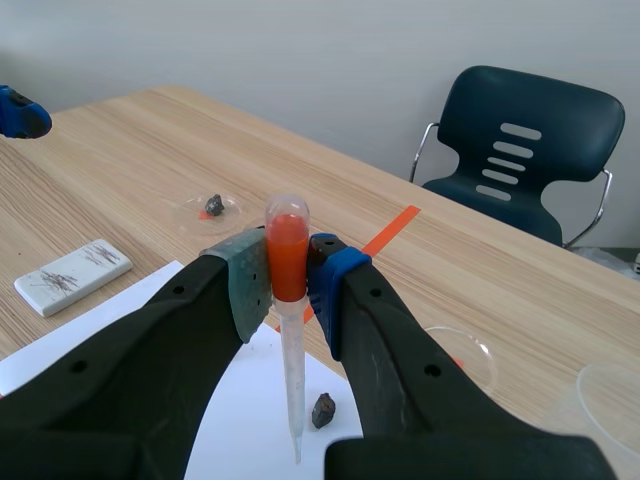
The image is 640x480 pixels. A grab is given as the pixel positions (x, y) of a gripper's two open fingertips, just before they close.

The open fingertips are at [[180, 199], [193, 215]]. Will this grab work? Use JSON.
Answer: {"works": false, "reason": "misses"}

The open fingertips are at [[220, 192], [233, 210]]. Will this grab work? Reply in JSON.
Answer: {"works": false, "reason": "misses"}

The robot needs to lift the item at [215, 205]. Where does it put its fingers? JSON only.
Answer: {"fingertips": [[204, 217], [224, 200]]}

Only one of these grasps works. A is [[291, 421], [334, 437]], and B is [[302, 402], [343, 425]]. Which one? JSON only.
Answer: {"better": "B", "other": "slips"}

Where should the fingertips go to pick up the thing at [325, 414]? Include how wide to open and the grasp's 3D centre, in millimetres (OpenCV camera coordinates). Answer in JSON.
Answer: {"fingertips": [[303, 403], [343, 423]], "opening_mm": 40, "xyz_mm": [-3, 157, 348]}

